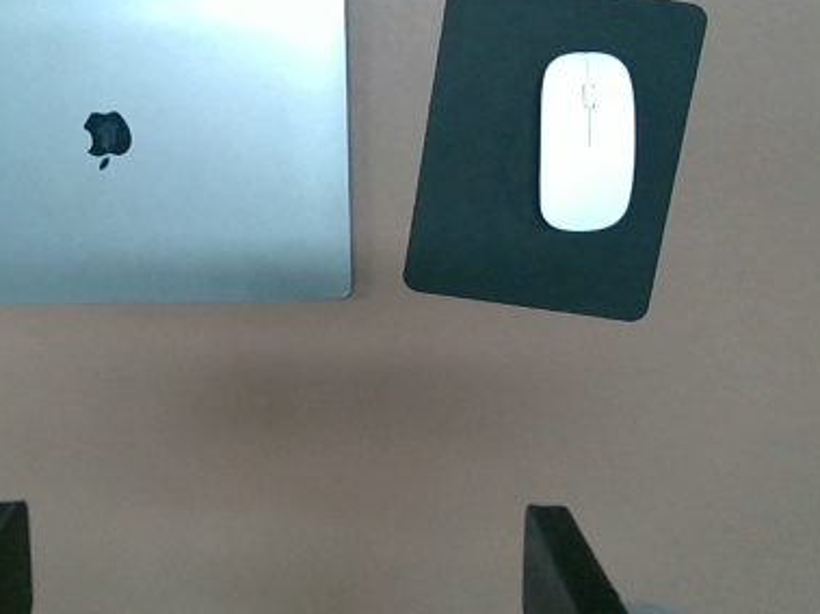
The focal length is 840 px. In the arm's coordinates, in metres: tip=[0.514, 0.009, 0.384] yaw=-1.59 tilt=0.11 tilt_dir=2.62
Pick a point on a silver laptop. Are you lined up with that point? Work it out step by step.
Silver laptop: at (104, 139)
Going straight down, the gripper lands at: (347, 195)
Offset right in the image ~ -0.155 m
Offset up in the image ~ 0.038 m
Image right, in the arm's axes = (cos(yaw), sin(yaw)) = (cos(-1.59), sin(-1.59)) = (-0.019, -1.000)
Image up, in the arm's axes = (-sin(yaw), cos(yaw)) = (1.000, -0.019)
Move = offset right * image right + offset up * image up = -0.155 * (-0.019, -1.000) + 0.038 * (1.000, -0.019) = (0.041, 0.154) m
Target = tip + move = (0.514, 0.009) + (0.041, 0.154) = (0.555, 0.163) m
Length of the move = sqrt(0.041**2 + 0.154**2) = 0.159 m
Lined up (within 0.02 m)? 0.159 >= 0.02, so no
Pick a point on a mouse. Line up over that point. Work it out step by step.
Mouse: at (587, 85)
Going straight down, the gripper lands at: (347, 195)
Offset right in the image ~ 0.148 m
Offset up in the image ~ 0.069 m
Image right, in the arm's axes = (cos(yaw), sin(yaw)) = (cos(-1.59), sin(-1.59)) = (-0.019, -1.000)
Image up, in the arm's axes = (-sin(yaw), cos(yaw)) = (1.000, -0.019)
Move = offset right * image right + offset up * image up = 0.148 * (-0.019, -1.000) + 0.069 * (1.000, -0.019) = (0.066, -0.149) m
Target = tip + move = (0.514, 0.009) + (0.066, -0.149) = (0.580, -0.140) m
Length of the move = sqrt(0.066**2 + (-0.149)**2) = 0.163 m
Lined up to begin with (within 0.02 m)? 0.163 >= 0.02, so no
